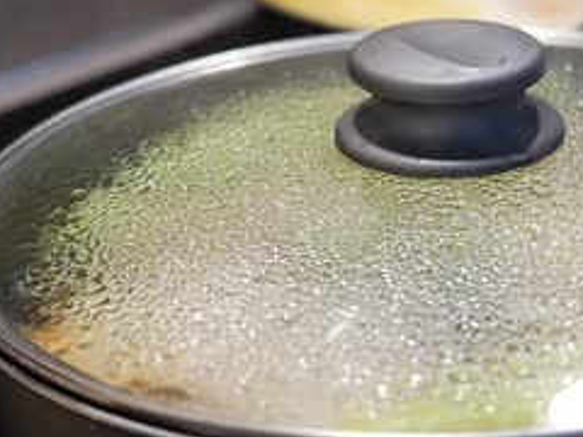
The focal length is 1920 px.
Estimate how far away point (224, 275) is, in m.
0.510
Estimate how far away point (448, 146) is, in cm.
53.9
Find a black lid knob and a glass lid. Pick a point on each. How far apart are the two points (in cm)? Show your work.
Black lid knob: at (448, 100), depth ≈ 52.6 cm
Glass lid: at (443, 263), depth ≈ 51.0 cm
Difference across the image ≈ 4.4 cm
Depth difference = 52.6 - 51.0 = 1.6 cm
Straight-line distance = √(difference across the image² + depth difference²) = √(4.4² + 1.6²) = 4.7 cm
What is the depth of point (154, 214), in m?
0.538
